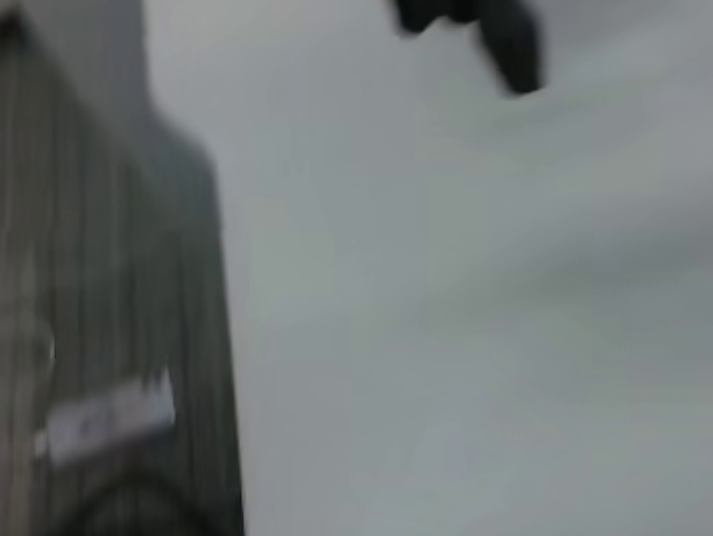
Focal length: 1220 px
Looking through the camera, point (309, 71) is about 498 millimetres away.
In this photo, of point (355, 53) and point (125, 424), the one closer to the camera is point (355, 53).
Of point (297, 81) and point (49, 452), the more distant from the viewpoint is point (49, 452).
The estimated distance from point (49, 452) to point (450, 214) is 914 millimetres.
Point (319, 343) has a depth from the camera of 414 millimetres.
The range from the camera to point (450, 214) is 433 millimetres.
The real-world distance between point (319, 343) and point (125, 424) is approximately 874 millimetres.
